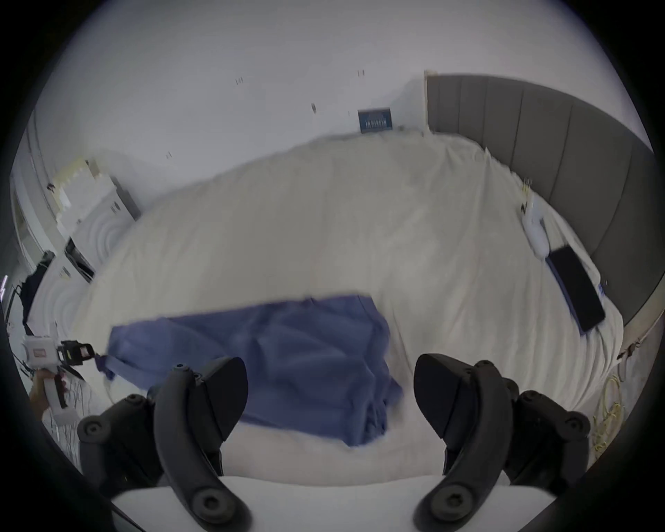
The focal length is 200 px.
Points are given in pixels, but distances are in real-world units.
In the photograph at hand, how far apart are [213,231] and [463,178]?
0.636 meters

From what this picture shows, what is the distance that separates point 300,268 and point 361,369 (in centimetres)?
17.9

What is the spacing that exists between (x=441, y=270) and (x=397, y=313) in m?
0.093

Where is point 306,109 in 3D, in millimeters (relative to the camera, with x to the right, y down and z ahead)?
(-138, -817, 809)

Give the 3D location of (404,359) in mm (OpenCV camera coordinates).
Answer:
(80, 104, 195)

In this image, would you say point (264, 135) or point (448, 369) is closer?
point (448, 369)

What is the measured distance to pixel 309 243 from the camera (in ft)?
1.124

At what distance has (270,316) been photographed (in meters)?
0.266

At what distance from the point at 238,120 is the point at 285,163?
53.8 cm

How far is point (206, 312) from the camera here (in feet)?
0.948

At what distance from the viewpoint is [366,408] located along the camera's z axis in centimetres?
16.7

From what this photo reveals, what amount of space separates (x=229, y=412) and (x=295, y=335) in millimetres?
175

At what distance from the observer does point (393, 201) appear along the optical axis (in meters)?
0.368

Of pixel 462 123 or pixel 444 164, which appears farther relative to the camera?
pixel 462 123

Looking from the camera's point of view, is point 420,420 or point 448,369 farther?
point 420,420

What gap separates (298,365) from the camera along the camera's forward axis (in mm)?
214

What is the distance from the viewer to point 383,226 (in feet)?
1.084

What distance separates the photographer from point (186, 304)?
1.012ft

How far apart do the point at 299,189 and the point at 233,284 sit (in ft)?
0.965

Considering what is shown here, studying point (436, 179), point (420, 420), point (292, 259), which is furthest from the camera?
point (436, 179)

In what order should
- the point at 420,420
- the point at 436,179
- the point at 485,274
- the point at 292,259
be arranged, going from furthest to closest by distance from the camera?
the point at 436,179, the point at 292,259, the point at 485,274, the point at 420,420

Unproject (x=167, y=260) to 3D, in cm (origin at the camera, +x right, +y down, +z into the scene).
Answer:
(-45.4, -1.5, 41.8)

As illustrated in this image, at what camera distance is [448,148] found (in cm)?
48.8
